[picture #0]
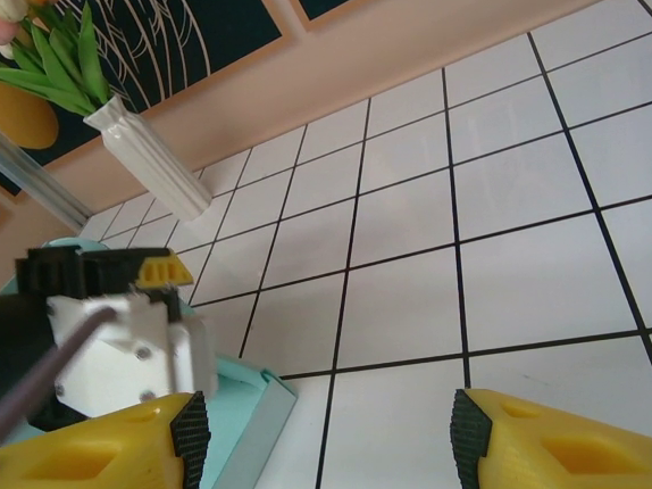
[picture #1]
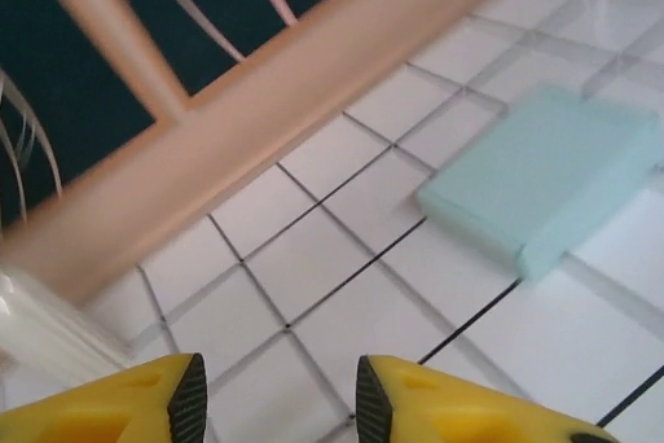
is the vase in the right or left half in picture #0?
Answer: left
